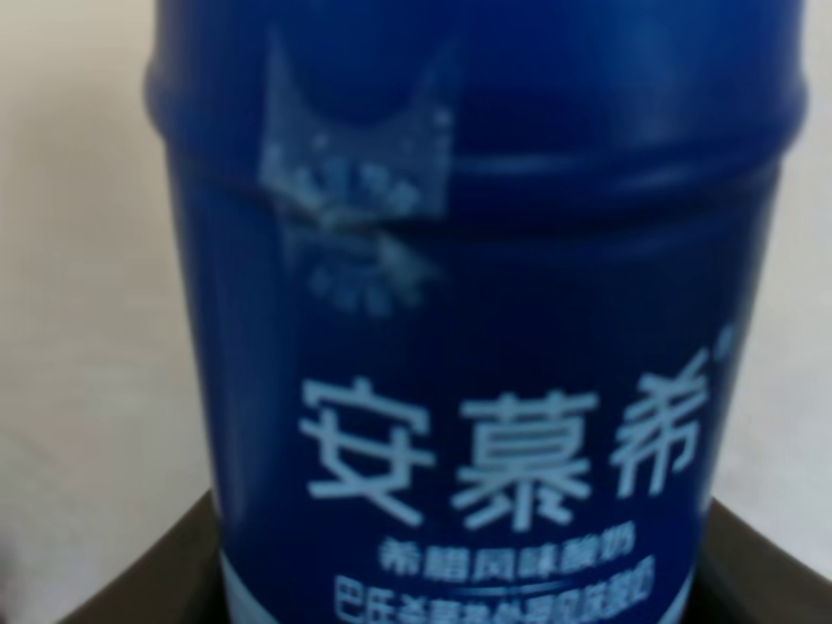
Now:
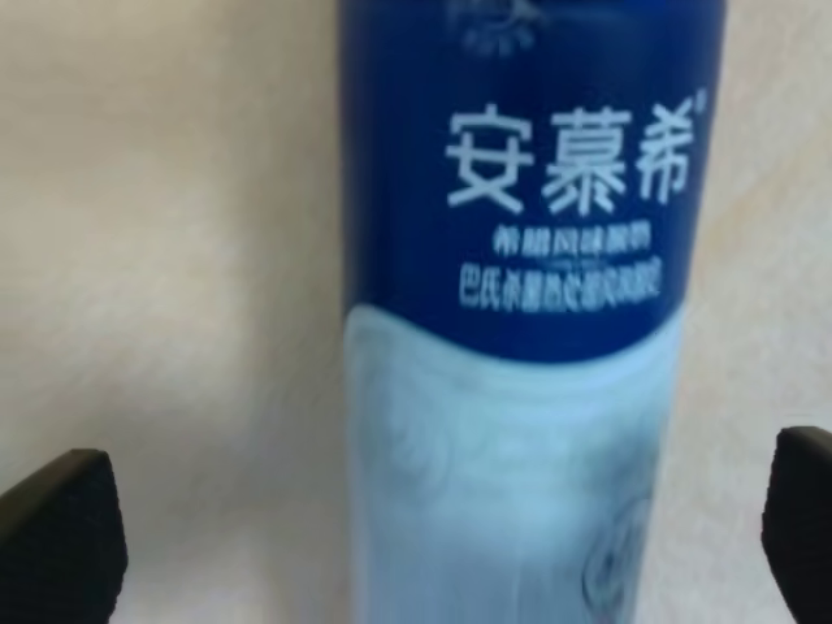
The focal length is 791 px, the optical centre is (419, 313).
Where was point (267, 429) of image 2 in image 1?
[178, 429]
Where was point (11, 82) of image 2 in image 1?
out of view
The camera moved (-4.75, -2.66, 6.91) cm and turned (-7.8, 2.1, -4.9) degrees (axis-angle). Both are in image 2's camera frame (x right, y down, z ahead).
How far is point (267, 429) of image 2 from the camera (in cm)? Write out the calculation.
In image 1: (178, 429)
Lens distortion: small
With the camera's turn undone = (178, 429) rotated by (7.8, -2.1, 4.9) degrees = (144, 299)
Disparity in y = 299 − 429 = -130 px
Pixels from centre = 299 − 313 = -14 px
Depth = (focal length × move down − pixels from centre × move ahead) ÷ disparity = (791 × (-2.66) − (-14) × 6.91) ÷ (-130) = (-2104.06 − (-96.74)) ÷ (-130) = -2007.32 ÷ (-130) = 15.4 cm
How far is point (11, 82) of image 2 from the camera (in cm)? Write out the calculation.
In image 1: out of view, so can't triangulate
Depth by eye ≈ 12.4 cm
